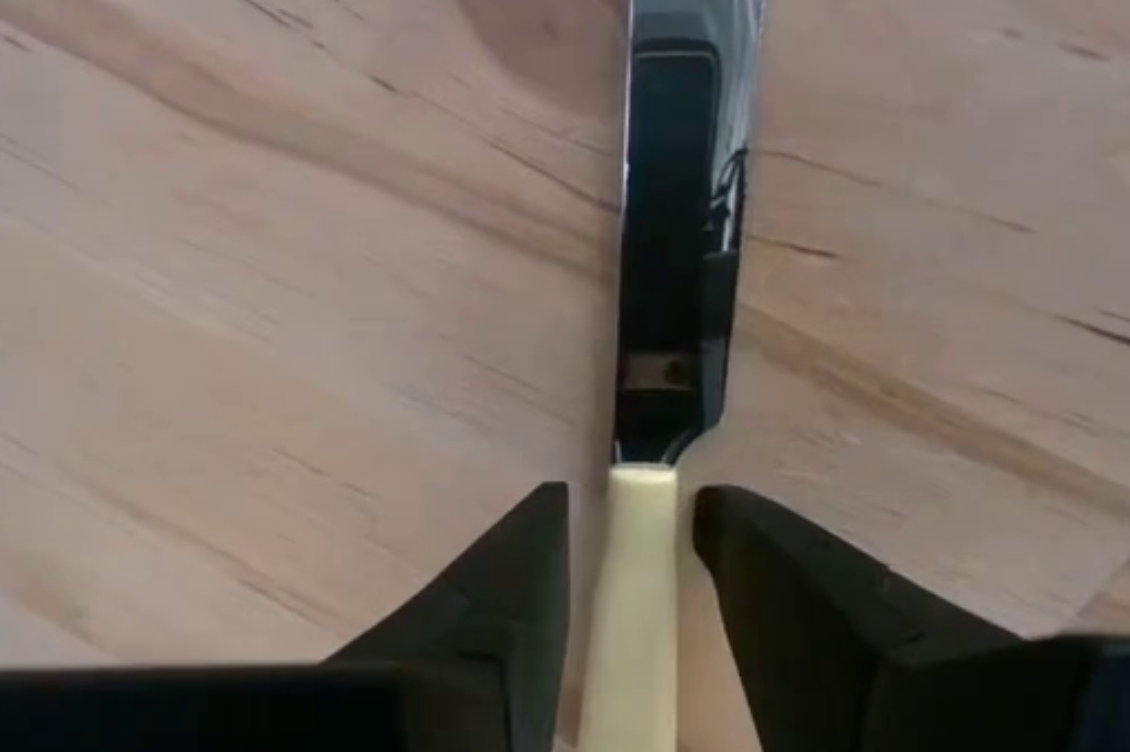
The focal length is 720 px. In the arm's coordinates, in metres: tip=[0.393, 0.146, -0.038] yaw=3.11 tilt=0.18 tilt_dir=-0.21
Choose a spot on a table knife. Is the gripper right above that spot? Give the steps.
Table knife: pixel (633, 584)
Spot straight below the gripper: (643, 507)
Error right in the picture ≈ -0.001 m
Error up in the picture ≈ -0.007 m
Picture right, in the arm's axes = (cos(yaw), sin(yaw)) = (cos(3.11), sin(3.11)) = (-1.000, 0.032)
Picture up, in the arm's axes = (-sin(yaw), cos(yaw)) = (-0.032, -1.000)
Move = error right × picture right + error up × picture up = -0.001 × (-1.000, 0.032) + (-0.007) × (-0.032, -1.000) = (0.001, 0.007) m
Target = tip + move = (0.393, 0.146) + (0.001, 0.007) = (0.394, 0.153) m
Distance to move = √(0.001² + 0.007²) = 0.007 m
Lined up (within 0.02 m)? 0.007 < 0.02, so yes
